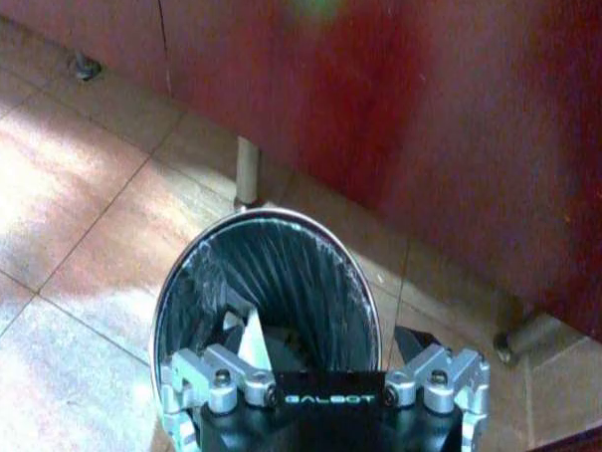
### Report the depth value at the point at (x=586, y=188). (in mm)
364

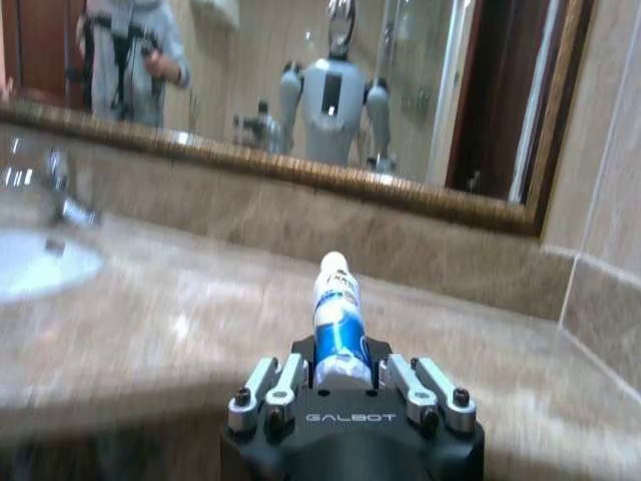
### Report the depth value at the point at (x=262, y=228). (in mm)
721

